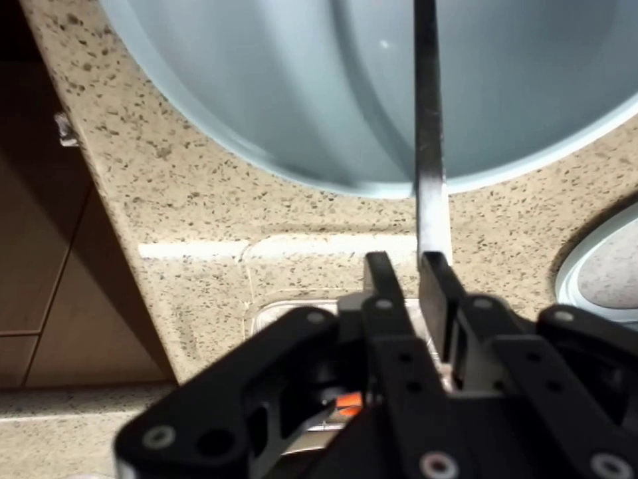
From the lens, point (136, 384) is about 53.6 cm away.
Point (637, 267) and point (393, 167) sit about 28.8 cm from each other.
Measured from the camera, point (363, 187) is 19.1 cm away.
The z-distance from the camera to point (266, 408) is 10.0 cm.
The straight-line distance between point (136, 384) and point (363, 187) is 44.5 cm.
